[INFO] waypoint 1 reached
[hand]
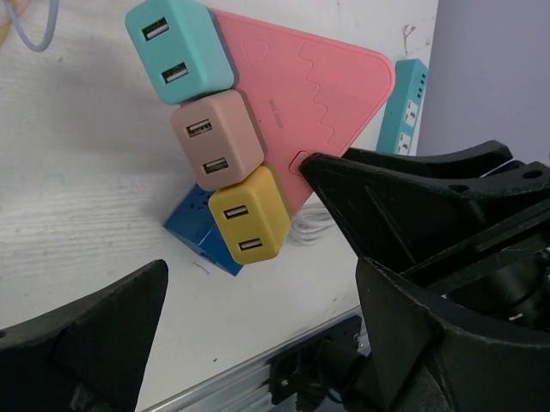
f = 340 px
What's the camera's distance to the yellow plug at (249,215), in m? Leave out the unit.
0.159
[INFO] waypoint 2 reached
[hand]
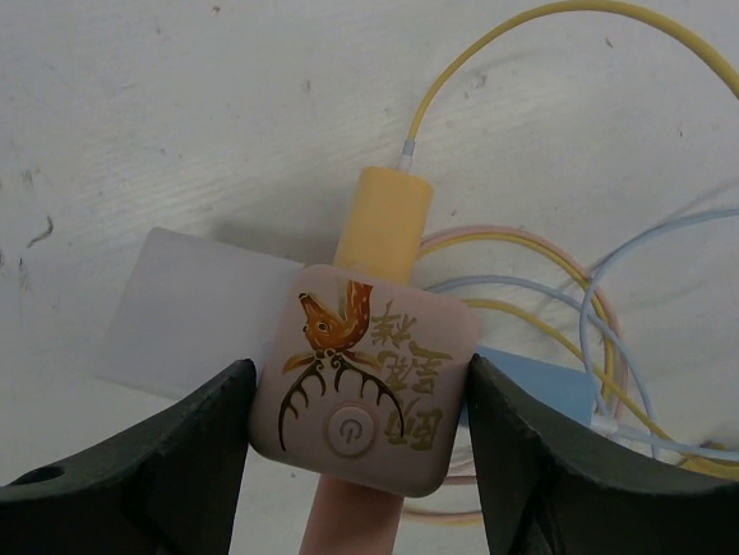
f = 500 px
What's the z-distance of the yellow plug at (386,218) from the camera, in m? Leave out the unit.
0.164
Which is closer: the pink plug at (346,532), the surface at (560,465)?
surface at (560,465)
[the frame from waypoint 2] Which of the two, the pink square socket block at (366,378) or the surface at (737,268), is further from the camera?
surface at (737,268)
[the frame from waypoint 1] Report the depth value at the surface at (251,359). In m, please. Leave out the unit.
0.416
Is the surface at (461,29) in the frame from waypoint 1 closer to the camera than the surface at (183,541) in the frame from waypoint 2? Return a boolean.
False
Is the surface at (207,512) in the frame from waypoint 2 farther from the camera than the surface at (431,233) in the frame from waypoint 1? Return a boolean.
False
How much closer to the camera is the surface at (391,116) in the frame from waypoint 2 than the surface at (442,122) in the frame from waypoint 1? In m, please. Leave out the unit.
0.415
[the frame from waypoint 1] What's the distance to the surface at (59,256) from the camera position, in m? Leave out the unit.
0.247
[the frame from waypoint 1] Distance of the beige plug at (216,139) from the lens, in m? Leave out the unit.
0.148
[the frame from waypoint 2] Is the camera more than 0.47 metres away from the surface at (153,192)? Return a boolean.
False
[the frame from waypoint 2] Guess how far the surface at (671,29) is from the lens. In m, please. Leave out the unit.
0.215
